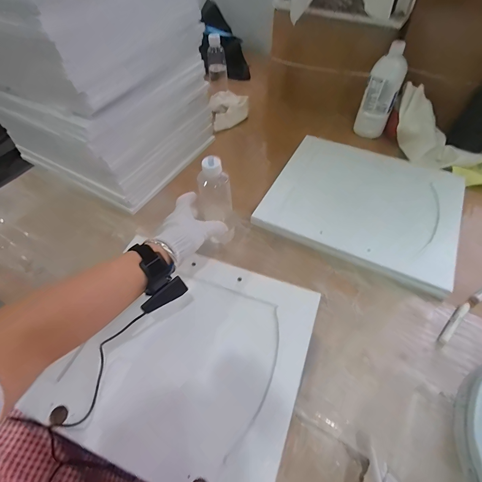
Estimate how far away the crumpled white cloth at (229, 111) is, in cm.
88.2
